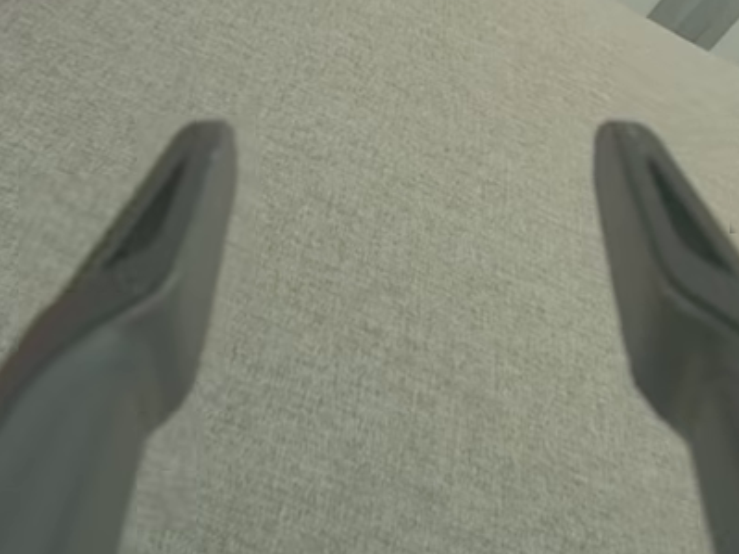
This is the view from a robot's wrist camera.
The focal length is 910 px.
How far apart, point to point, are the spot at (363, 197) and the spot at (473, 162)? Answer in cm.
5.3 cm
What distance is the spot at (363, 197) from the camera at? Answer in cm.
27.8 cm
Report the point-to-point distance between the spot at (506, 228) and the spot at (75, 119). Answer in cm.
13.9 cm
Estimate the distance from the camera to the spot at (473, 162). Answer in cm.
31.1 cm
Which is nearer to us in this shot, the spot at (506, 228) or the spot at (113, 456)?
The spot at (113, 456)
